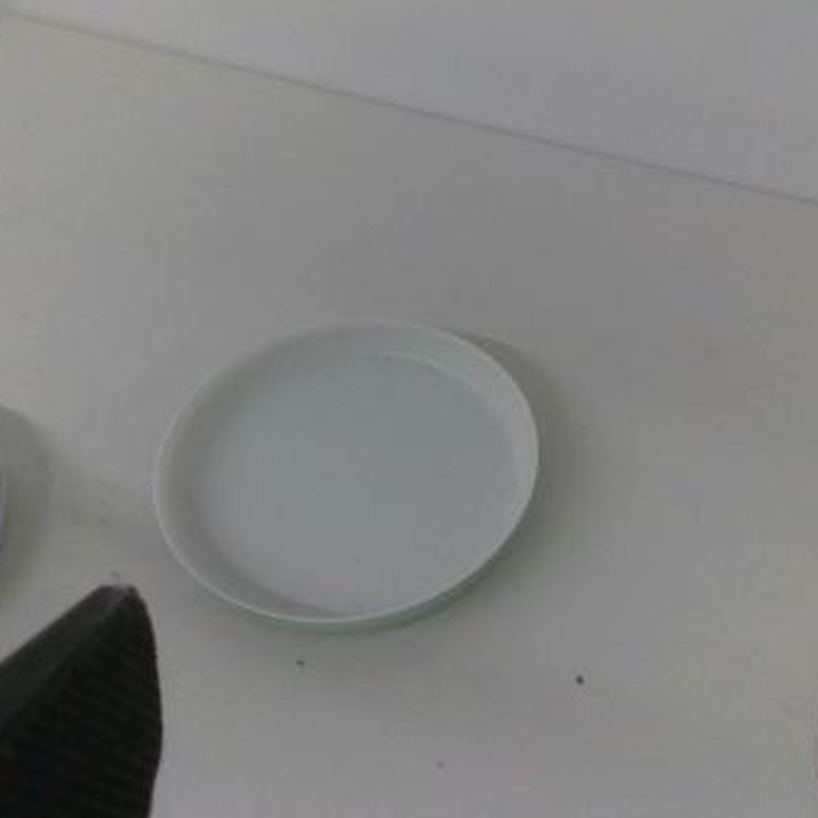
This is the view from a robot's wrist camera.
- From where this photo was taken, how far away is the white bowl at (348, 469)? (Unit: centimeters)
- 55.7 cm
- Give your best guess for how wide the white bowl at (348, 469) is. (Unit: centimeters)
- 18.6 cm
